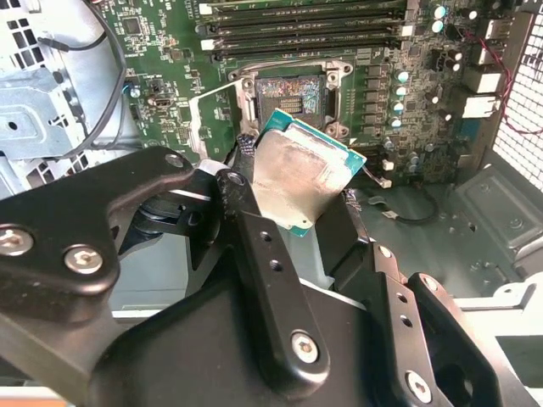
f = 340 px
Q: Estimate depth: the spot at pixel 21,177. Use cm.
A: Approximately 25.1 centimeters.
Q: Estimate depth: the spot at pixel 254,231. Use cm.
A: Approximately 8.5 centimeters.
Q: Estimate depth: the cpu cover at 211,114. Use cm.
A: Approximately 30.1 centimeters.
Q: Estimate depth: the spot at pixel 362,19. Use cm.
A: Approximately 25.3 centimeters.
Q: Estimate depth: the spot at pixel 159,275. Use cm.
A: Approximately 26.8 centimeters.
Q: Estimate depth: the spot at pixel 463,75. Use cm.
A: Approximately 27.2 centimeters.
